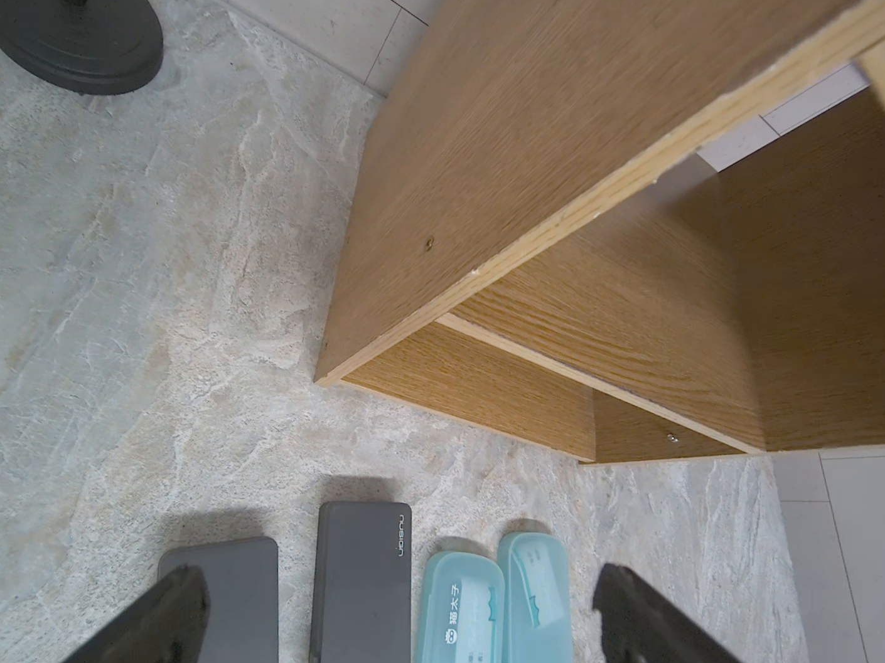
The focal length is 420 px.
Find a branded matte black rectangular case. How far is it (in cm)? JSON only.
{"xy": [359, 662], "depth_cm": 28.1}
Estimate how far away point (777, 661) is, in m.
0.553
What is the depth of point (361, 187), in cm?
38.6
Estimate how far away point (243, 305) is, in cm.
32.3
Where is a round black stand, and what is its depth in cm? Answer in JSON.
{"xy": [71, 21], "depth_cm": 29.9}
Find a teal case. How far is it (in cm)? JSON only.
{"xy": [493, 635], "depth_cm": 33.9}
